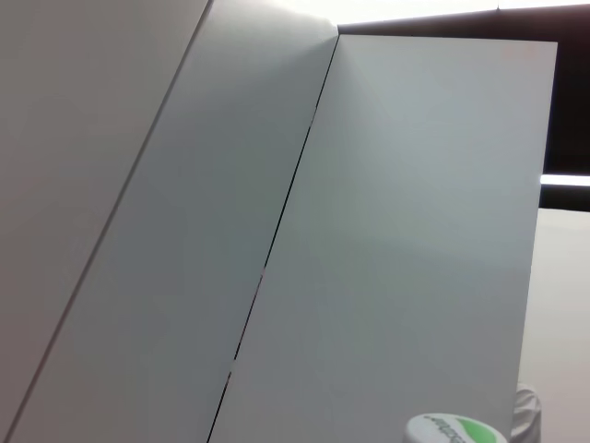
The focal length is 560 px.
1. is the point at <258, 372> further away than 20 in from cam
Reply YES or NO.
YES
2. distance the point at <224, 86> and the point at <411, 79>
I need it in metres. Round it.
0.46 m
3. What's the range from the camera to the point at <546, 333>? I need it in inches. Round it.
106 in
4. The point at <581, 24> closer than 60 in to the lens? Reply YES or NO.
NO
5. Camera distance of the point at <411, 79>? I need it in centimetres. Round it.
103 cm
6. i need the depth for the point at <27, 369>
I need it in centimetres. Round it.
46 cm
